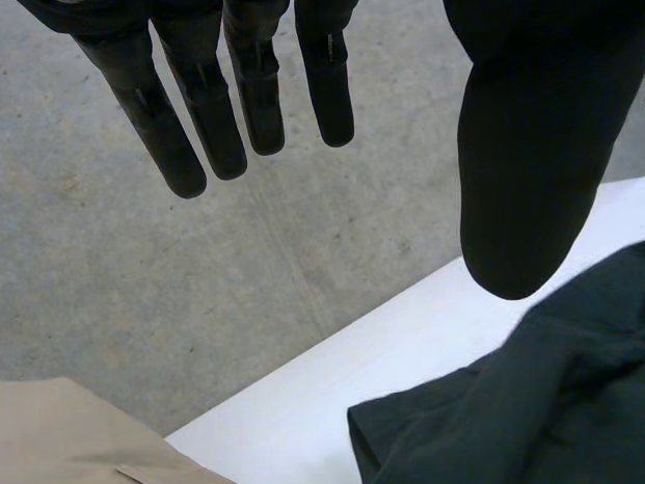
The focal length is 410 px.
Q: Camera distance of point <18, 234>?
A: The depth of point <18, 234> is 57.6 centimeters.
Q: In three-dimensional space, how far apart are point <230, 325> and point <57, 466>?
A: The direct distance between point <230, 325> and point <57, 466> works out to 38.3 centimeters.
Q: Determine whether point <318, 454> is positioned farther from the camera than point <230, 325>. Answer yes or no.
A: No
